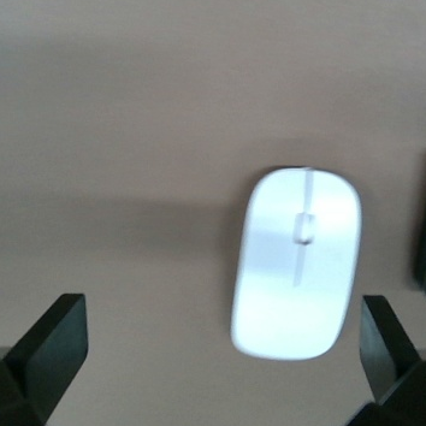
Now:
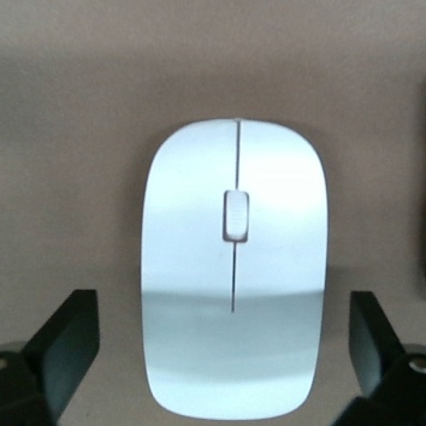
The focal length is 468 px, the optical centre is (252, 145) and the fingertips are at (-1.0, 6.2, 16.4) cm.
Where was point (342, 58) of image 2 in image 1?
[373, 135]
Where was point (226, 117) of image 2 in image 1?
[301, 166]
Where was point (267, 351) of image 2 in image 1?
[312, 314]
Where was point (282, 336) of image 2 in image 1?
[322, 305]
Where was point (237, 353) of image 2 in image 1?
[293, 314]
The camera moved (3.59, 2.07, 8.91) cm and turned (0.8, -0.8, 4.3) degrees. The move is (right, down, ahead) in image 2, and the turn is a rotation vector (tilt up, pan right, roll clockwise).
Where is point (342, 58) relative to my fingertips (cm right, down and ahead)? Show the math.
Match in image 1: (373, 135)
Lens distortion: small
Corrected for the turn = (373, 135) rotated by (-0.8, 0.8, -4.3) degrees = (379, 132)
Disparity in y = 132 - 58 = 74 px
Pixels from centre = 132 - 145 = -13 px
Depth = (focal length · move down - pixels from centre · move ahead) / disparity = (468 · 2.07 - (-13) · 8.91) / 74 = (968.76 - (-115.83)) / 74 = 1084.59 / 74 = 14.7 cm
Right of the camera = (x - centre x) · depth / focal length = (342 - 252) · 14.7 / 468 = 2.8 cm
Down from the camera = (y - centre y) · depth / focal length = (58 - 145) · 14.7 / 468 = -2.7 cm
Offset = (right, down, depth) - fingertips = (2.8, -2.7, 14.7) - (-1.0, 6.2, 16.4) = (3.8, -8.9, -1.7) cm
If I closed now, would that point be between the fingertips? no
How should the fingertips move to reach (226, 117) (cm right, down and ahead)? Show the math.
Match in image 1: (301, 166)
Lens distortion: small
Corrected for the turn = (301, 166) rotated by (-0.8, 0.8, -4.3) degrees = (309, 169)
Disparity in x = 309 - 226 = 83 px
Pixels from centre = 309 - 252 = 57 px
Depth = (focal length · move right - pixels from centre · move ahead) / disparity = (468 · 3.59 - 57 · 8.91) / 83 = (1680.12 - 507.87) / 83 = 1172.25 / 83 = 14.1 cm
Right of the camera = (x - centre x) · depth / focal length = (226 - 252) · 14.1 / 468 = -0.8 cm
Down from the camera = (y - centre y) · depth / focal length = (117 - 145) · 14.1 / 468 = -0.8 cm
Offset = (right, down, depth) - fingertips = (-0.8, -0.8, 14.1) - (-1.0, 6.2, 16.4) = (0.2, -7.0, -2.3) cm
If I closed now, would that point be between the fingertips? no
